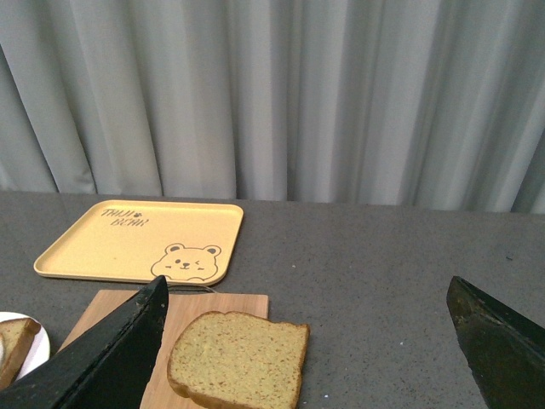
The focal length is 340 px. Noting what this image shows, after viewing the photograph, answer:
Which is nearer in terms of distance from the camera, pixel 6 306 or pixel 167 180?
pixel 6 306

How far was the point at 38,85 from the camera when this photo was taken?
61.3 cm

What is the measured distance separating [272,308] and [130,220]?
13.83 inches

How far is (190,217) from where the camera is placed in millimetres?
661

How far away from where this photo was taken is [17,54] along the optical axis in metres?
0.58

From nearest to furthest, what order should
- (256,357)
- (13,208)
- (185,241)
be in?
(256,357) < (185,241) < (13,208)

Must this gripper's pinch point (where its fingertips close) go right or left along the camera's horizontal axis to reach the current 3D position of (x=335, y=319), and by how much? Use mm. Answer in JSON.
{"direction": "right", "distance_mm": 74}

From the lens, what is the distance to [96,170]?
73.6 cm

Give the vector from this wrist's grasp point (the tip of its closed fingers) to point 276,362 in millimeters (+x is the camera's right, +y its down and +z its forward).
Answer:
(-4, 143, 264)

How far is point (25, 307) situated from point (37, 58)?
16.85 inches

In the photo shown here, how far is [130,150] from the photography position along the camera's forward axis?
2.217 feet

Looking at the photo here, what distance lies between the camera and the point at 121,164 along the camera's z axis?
0.69 m

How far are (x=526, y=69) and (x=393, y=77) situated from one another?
226 mm

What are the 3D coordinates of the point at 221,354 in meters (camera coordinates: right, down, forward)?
(-0.056, 0.161, 0.372)

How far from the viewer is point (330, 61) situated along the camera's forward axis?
59.8cm

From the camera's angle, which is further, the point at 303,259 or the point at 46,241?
the point at 46,241

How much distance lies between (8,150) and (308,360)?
732 mm

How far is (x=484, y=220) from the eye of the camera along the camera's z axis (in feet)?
2.16

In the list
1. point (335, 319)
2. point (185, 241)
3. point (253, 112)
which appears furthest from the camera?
point (253, 112)

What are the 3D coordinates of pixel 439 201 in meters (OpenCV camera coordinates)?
(0.357, -0.016, 0.722)

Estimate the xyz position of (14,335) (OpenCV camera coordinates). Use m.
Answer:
(-0.292, 0.143, 0.379)

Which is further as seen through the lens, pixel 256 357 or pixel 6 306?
pixel 6 306

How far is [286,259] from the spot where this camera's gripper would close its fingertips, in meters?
0.46

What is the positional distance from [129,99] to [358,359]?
0.57 metres

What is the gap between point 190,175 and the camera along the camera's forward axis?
0.71 meters

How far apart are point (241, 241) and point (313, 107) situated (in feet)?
0.96

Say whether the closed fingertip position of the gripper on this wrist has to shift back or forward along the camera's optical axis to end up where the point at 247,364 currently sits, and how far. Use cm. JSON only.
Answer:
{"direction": "forward", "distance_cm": 26.3}
